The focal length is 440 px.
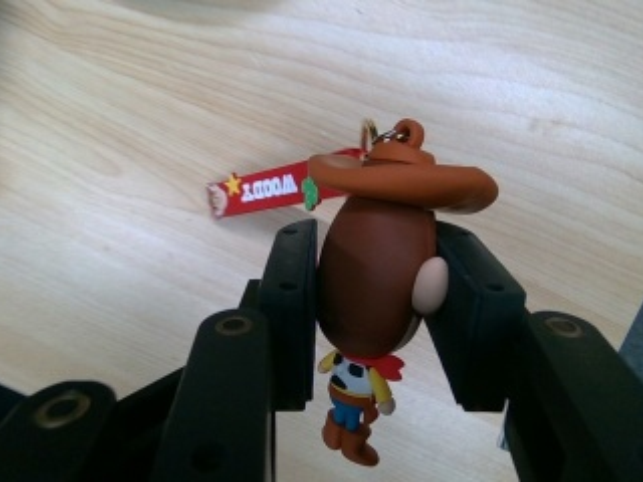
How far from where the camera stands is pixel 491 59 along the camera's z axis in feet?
0.704

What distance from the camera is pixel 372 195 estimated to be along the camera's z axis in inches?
3.44

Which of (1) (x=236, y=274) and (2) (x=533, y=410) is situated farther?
(1) (x=236, y=274)

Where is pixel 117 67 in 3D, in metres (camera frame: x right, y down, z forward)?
(-0.105, -0.090, 0.228)

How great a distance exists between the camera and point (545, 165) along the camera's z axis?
217 millimetres

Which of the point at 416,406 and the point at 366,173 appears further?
the point at 416,406

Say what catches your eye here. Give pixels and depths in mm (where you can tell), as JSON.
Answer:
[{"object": "cowboy keychain", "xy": [372, 272], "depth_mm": 89}, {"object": "metal ring", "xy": [372, 131]}]

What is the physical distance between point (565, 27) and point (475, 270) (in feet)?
0.639

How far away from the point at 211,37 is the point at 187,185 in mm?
77

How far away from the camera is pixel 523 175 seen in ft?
0.716

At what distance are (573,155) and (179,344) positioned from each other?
8.95 inches

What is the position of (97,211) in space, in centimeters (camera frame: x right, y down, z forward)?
(-11.9, -1.5, 23.5)

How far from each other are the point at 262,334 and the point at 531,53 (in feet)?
0.700

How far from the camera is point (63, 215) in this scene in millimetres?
236

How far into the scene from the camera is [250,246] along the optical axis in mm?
230

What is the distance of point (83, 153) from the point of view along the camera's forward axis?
0.764ft

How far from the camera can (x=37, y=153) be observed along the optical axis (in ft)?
0.770

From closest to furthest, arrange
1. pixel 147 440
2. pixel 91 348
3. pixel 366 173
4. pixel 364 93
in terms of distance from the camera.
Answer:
pixel 147 440 < pixel 366 173 < pixel 364 93 < pixel 91 348
